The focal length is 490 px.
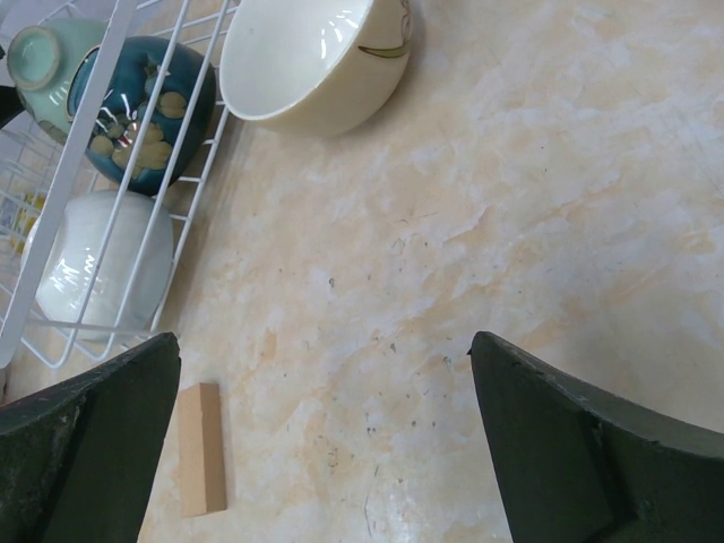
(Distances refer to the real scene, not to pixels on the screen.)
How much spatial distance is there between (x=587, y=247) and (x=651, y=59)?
81mm

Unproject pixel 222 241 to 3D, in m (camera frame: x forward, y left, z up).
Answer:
(0.349, 0.101, 0.022)

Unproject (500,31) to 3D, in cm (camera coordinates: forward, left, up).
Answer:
(25.0, -7.0, 12.1)

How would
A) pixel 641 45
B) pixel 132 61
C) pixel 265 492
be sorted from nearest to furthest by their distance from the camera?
pixel 641 45 → pixel 265 492 → pixel 132 61

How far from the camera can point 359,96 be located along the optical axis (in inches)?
9.64

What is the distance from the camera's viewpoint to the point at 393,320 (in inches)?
9.58

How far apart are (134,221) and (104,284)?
46 millimetres

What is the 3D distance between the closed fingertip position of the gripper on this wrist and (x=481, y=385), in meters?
0.047

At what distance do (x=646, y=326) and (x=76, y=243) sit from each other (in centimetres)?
31.4

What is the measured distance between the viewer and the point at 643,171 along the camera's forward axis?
19.2 centimetres

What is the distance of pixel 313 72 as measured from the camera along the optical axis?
12.22 inches

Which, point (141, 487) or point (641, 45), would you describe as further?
point (641, 45)

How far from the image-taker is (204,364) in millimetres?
325

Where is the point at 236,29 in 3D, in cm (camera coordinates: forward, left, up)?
(28.9, 7.5, 14.5)

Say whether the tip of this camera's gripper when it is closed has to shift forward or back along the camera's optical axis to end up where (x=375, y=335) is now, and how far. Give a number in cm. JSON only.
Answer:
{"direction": "forward", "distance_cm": 10.0}

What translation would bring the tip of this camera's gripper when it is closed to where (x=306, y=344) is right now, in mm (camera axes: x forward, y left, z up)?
(126, 21, -20)

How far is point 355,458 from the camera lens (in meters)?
0.236

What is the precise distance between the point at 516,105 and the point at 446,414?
0.479 feet

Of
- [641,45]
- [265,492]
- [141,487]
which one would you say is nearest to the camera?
[141,487]

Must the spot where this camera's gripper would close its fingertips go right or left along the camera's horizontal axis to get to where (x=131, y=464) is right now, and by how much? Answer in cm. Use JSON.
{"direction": "left", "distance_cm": 4.2}

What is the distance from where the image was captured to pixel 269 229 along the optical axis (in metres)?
0.320

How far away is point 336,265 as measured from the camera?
0.276m

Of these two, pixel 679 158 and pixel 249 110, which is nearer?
pixel 679 158

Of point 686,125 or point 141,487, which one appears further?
point 686,125

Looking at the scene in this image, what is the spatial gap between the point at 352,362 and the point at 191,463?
0.122m

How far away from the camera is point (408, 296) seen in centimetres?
24.2

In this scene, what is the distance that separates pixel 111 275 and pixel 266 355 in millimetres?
116
